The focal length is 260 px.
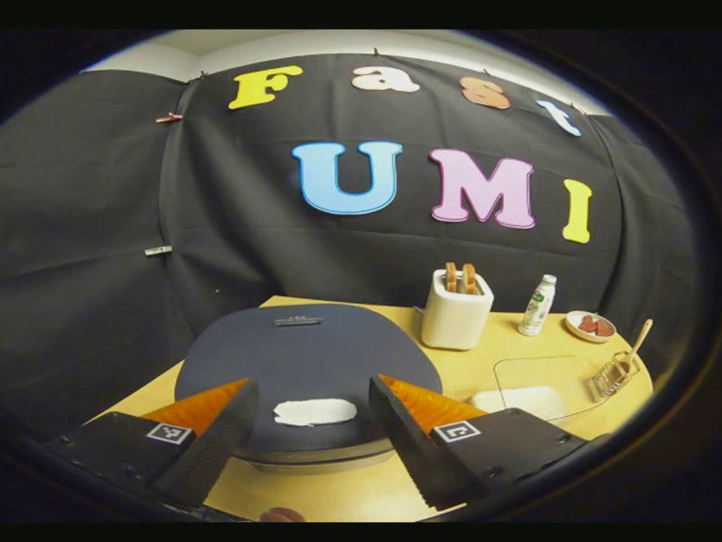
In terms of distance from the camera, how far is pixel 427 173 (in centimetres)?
71.6

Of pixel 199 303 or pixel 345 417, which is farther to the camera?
pixel 199 303

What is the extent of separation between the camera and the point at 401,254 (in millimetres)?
793

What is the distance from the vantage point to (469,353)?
50.1cm

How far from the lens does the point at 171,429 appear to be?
6.1 cm

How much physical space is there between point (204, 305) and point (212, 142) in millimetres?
740

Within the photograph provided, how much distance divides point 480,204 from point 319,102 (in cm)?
61.3

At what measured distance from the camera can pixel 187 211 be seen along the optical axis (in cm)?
76.2

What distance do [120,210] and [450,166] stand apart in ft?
3.593

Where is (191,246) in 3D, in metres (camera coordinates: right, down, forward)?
(-0.634, -0.115, 0.811)

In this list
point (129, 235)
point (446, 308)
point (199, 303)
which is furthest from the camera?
point (199, 303)

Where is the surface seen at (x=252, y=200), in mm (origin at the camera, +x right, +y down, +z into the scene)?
(-343, -266, 748)

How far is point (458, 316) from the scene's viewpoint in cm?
49.4

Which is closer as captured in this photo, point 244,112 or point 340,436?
point 340,436

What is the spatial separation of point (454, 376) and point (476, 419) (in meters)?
0.393

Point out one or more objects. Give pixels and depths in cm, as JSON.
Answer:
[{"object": "rice cooker", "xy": [307, 373], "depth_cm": 20.0}]

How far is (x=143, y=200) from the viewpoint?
0.647m

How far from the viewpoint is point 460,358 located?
1.581ft
